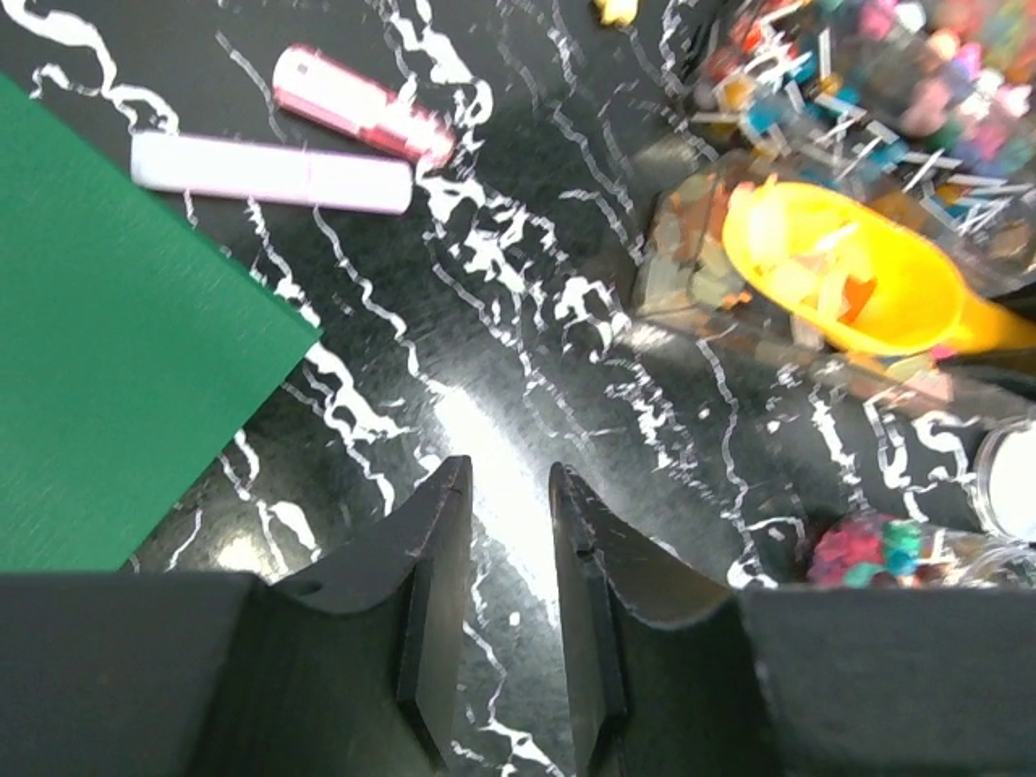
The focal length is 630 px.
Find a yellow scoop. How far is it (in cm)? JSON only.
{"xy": [918, 308], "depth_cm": 29.7}
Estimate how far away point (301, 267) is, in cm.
29.7
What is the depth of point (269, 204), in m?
0.292
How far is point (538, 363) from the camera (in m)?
0.333
